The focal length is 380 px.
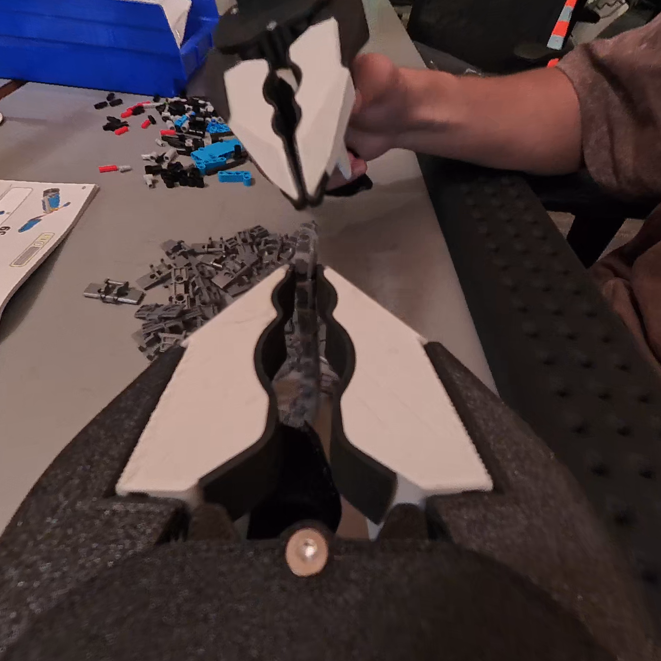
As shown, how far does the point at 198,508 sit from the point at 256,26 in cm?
22.9

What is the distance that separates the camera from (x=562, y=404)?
224 millimetres

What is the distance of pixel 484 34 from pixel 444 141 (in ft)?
3.797

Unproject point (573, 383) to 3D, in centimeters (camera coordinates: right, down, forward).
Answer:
(14.1, 2.9, 23.3)

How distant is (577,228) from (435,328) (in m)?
0.335

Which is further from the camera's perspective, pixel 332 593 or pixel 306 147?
pixel 306 147

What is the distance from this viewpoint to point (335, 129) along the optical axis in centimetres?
15.3

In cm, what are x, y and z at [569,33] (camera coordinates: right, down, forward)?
(197.2, -247.8, 307.8)

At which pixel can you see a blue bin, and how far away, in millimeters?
(79, 37), 409 millimeters

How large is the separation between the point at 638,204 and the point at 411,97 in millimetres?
275

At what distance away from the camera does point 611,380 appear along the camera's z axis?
0.781ft

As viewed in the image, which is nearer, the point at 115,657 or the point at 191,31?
the point at 115,657

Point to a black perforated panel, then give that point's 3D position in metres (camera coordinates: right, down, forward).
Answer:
[571,342], at (0.153, 0.005, 0.254)

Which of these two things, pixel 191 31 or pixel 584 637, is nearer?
pixel 584 637

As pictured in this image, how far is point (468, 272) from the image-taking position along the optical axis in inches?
11.90

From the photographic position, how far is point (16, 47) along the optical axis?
41.9 centimetres

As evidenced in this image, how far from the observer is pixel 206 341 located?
0.094 meters

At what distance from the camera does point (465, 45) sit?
117.3 cm

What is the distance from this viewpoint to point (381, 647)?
46 mm

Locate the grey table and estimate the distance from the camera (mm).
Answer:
[64,367], 218 mm
